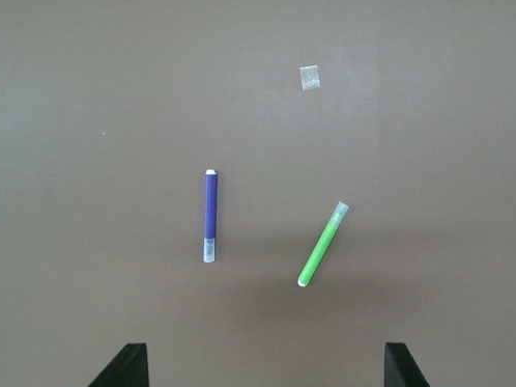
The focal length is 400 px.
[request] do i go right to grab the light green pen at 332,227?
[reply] Yes
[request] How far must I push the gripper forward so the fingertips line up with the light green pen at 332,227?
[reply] 39.7 cm
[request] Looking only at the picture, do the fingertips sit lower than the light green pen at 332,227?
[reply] Yes
